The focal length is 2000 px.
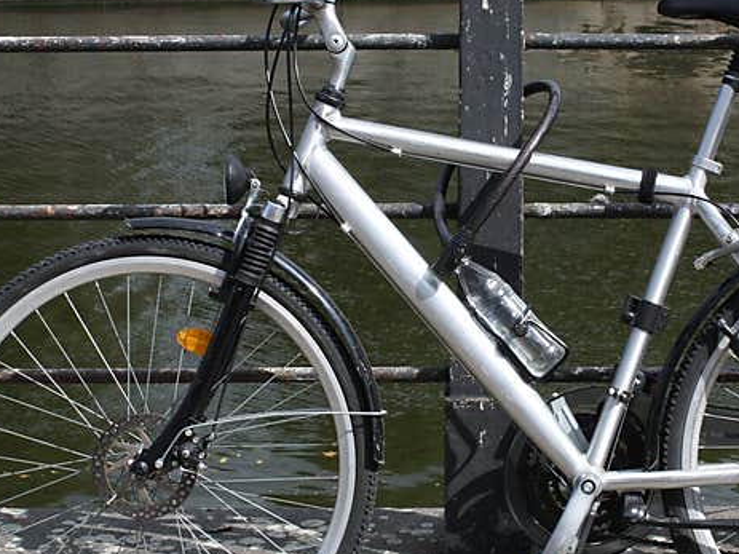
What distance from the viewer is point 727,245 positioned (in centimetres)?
356

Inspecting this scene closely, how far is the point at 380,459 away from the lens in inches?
144

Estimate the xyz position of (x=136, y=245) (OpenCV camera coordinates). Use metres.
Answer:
(-0.42, -0.06, 3.63)

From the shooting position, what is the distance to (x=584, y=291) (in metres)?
9.25

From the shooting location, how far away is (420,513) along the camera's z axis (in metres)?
4.27

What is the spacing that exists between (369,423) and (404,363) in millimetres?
4427

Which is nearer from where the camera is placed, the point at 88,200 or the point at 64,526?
the point at 64,526

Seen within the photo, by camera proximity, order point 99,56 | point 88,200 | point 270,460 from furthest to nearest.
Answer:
1. point 99,56
2. point 88,200
3. point 270,460

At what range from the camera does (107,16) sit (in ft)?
84.9

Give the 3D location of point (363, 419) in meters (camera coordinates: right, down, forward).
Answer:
(-0.01, 0.26, 3.62)

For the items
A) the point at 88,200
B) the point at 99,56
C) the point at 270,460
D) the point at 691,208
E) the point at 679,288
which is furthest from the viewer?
the point at 99,56

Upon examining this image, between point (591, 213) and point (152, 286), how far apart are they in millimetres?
1033

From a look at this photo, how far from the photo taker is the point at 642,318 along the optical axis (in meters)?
3.57

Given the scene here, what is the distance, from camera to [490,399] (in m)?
3.94

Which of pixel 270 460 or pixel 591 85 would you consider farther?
pixel 591 85

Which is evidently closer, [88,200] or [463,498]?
[463,498]

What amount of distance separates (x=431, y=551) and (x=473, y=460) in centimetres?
21

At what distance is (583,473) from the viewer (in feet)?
11.7

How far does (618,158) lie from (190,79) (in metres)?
5.31

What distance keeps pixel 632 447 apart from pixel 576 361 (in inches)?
170

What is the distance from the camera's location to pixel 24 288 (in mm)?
3629

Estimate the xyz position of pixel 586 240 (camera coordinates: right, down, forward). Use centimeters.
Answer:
(111, -19, 1025)

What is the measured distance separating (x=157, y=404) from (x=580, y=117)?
10.8m
